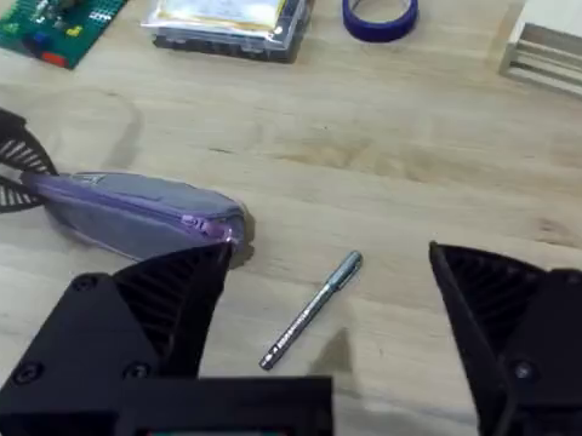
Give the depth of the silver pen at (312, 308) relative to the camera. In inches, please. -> 16.7
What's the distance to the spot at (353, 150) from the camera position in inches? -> 19.5
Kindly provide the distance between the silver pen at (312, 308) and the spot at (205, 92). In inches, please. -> 12.1
